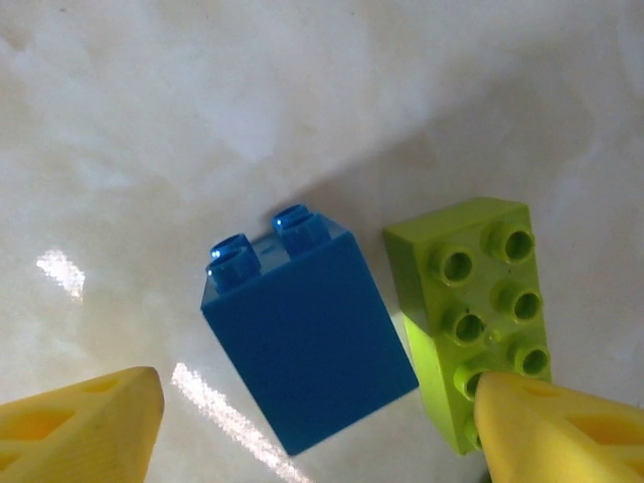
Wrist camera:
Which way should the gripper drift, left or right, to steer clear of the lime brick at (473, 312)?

Left

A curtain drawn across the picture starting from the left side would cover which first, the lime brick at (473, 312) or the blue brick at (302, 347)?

The blue brick

